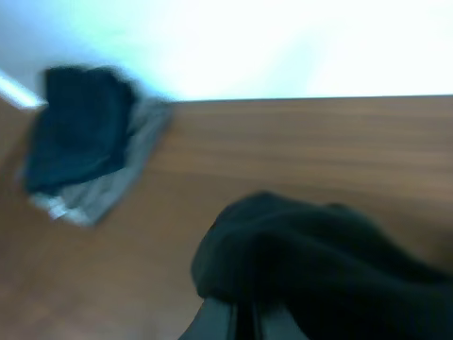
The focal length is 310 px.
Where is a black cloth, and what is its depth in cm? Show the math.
Pixel: (79, 141)
Opposite edges: (71, 183), (92, 69)
Size in pixels = √((92 − 71)² + (183 − 69)²) = 116 px
True size ≈ 22.1 cm
Depth = focal length × true size ÷ size in pixels = 310 × 22.1 ÷ 116 = 59.1 cm
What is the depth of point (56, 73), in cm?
62.1
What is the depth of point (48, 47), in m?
0.584
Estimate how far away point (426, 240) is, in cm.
32.3
